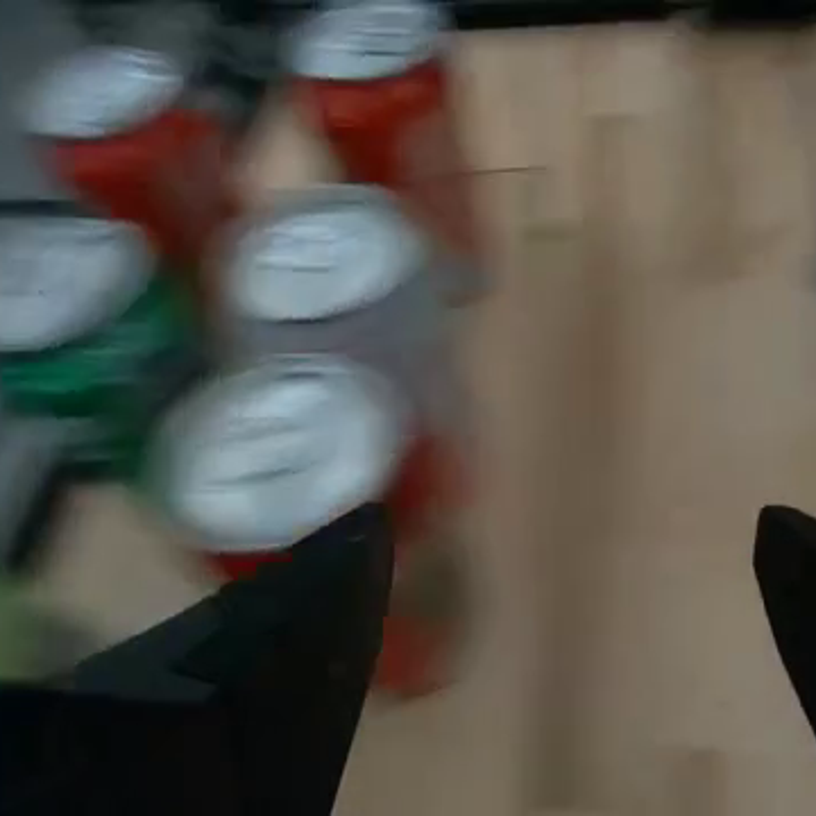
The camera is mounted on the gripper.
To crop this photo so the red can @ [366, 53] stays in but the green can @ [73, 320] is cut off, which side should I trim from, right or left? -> Left.
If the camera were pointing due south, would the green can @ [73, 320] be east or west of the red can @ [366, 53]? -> East.
